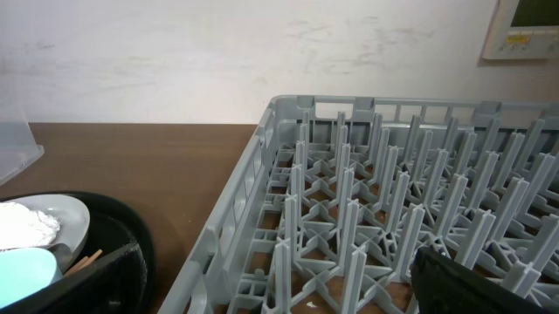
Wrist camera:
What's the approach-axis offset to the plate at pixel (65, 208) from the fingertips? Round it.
approx. 9 in
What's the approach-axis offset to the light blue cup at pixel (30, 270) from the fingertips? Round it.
approx. 3 in
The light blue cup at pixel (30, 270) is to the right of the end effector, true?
no
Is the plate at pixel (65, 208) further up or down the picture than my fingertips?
up
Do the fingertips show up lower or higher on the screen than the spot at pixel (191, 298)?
higher
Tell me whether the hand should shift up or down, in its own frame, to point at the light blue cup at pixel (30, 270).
down
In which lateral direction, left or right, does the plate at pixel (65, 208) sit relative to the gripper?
left
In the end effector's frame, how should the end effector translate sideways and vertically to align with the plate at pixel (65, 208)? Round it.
left 11 in; down 6 in
